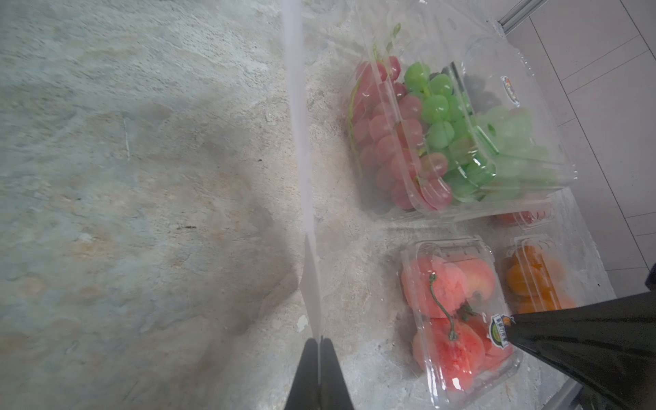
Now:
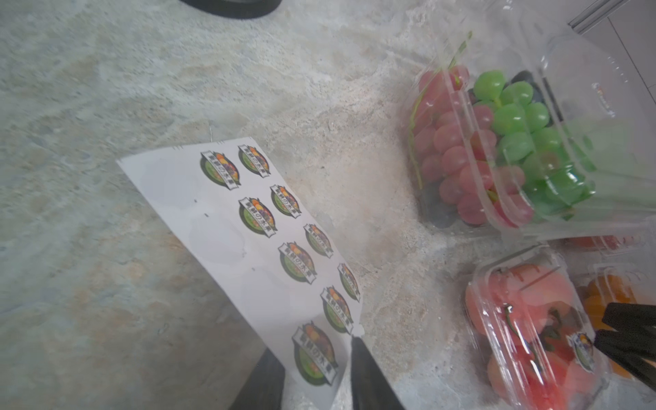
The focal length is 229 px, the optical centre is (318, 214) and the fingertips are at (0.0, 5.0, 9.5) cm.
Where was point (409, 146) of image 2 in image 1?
[350, 136]
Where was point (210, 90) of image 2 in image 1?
[122, 78]
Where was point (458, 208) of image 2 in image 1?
[391, 195]
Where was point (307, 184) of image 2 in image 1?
[243, 178]
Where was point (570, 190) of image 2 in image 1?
[476, 173]
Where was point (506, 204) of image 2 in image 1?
[427, 189]
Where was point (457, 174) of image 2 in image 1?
[389, 163]
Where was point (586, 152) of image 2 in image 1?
[489, 138]
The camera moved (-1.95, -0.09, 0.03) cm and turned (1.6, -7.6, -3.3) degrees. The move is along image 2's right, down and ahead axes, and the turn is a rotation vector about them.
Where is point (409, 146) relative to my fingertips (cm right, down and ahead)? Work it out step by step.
Same point in image 1: (350, 136)
Lens distortion: small
Corrected for the turn = (350, 136) rotated by (-1.6, 7.6, 3.3) degrees = (386, 144)
Shift in x = 386 - 409 = -23 px
Pixels from centre = 386 - 318 = 68 px
Depth = (focal length * move right - pixels from centre * move ahead) / shift = (229 * (-1.95) - 68 * 0.03) / (-23) = (-446.55 - 2.04) / (-23) = -448.59 / (-23) = 19.5 cm
Right of the camera: about 7.8 cm
Down from the camera: about -5.5 cm
From the fingertips = (right, down, depth) - fingertips = (7.8, -5.5, 19.5) - (0.0, 5.0, 9.5) = (7.8, -10.5, 10.0) cm
Is that point where the fingertips would close? no
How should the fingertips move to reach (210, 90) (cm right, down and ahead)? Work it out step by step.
Same point in image 1: (122, 78)
Lens distortion: small
Corrected for the turn = (122, 78) rotated by (-1.6, 7.6, 3.3) degrees = (179, 89)
Shift in x = 179 - 210 = -31 px
Pixels from centre = 179 - 318 = -139 px
Depth = (focal length * move right - pixels from centre * move ahead) / shift = (229 * (-1.95) - (-139) * 0.03) / (-31) = (-446.55 - (-4.17)) / (-31) = -442.38 / (-31) = 14.3 cm
Right of the camera: about -6.8 cm
Down from the camera: about -7.3 cm
From the fingertips = (right, down, depth) - fingertips = (-6.8, -7.3, 14.3) - (0.0, 5.0, 9.5) = (-6.8, -12.3, 4.8) cm
Is that point where the fingertips would close? no
